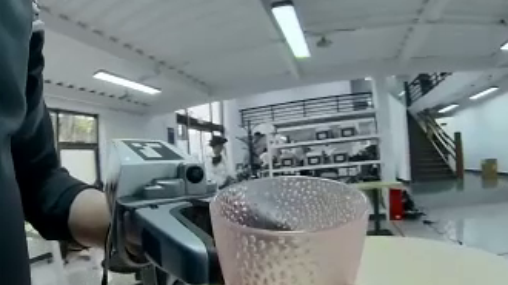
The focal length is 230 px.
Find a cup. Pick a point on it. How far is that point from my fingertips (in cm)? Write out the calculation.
Where the fingertips would meet: pixel (271, 283), depth: about 10.7 cm
Cup: pixel (287, 261), depth: about 9.3 cm
Ahead = object depth - fingertip depth = 9.3 - 10.7 = -1.4 cm
Right of the fingertips: about 0.7 cm
Down from the fingertips: about -1.7 cm
Total distance = sqrt(ahead^2 + right^2 + down^2) = sqrt((-1.4)^2 + 0.7^2 + (-1.7)^2) = 2.3 cm
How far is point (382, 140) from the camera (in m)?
3.94
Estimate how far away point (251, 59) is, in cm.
361.0
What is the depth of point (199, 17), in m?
2.35
